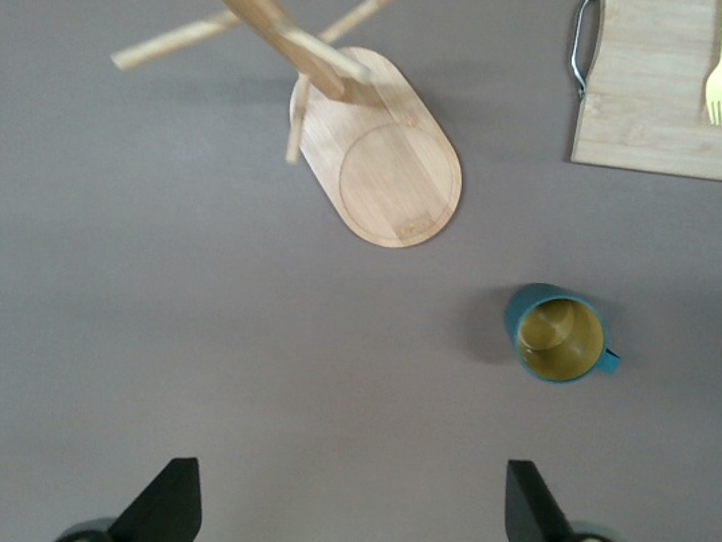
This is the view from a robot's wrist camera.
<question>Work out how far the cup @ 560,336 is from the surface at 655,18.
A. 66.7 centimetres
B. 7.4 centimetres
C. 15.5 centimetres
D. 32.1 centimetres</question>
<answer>D.</answer>
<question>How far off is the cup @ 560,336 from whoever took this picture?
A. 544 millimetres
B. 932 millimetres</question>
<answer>A.</answer>
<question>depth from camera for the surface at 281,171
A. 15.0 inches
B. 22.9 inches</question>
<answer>B.</answer>
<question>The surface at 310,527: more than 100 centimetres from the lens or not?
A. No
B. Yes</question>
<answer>A.</answer>
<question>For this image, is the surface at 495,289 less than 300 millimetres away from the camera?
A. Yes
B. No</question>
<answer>B.</answer>
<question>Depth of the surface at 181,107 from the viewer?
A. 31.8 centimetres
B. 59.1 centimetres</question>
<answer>B.</answer>
